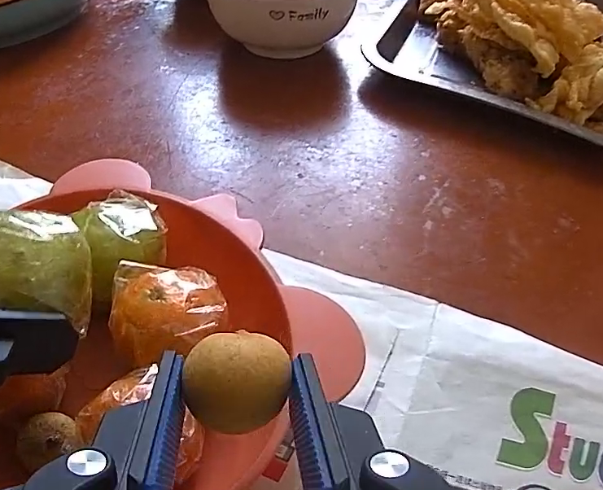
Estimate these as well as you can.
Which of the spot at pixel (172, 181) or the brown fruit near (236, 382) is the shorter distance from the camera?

The brown fruit near (236, 382) is closer to the camera.

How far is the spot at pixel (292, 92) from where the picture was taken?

Its depth is about 313 mm.

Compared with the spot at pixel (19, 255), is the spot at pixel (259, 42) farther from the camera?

Yes.

